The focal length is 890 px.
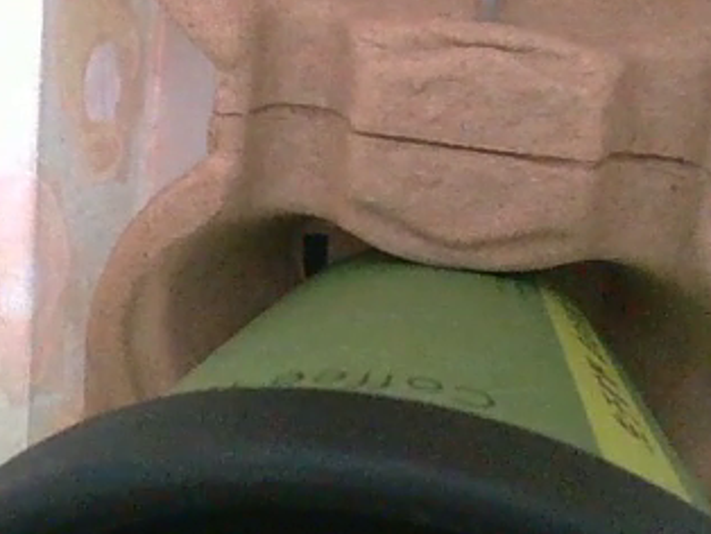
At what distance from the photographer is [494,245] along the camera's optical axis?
5.37 inches

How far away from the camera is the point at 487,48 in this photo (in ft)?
0.420

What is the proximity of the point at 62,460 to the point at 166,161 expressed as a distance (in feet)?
0.361

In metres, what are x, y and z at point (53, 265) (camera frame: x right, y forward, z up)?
(-0.061, 0.178, 0.000)

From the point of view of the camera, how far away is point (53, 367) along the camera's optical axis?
0.185 metres

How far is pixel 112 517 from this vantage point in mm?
63

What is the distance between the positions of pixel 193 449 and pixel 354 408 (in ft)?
0.041

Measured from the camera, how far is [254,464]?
62 mm

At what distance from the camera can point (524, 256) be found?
0.448ft

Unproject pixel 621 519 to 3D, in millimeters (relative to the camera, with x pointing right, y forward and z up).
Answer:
(18, 62, -17)

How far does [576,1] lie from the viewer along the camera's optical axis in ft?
0.474

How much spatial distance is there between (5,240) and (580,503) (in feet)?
0.482

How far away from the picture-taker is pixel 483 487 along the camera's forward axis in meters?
0.061
